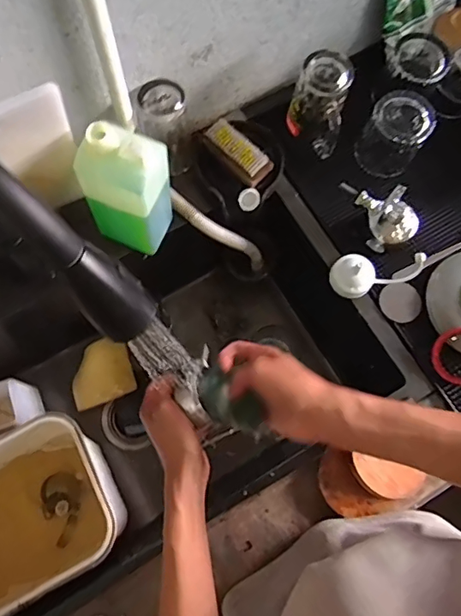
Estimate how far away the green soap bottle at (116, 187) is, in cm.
61.5
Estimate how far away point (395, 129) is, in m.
0.681
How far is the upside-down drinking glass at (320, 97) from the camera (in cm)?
69.6
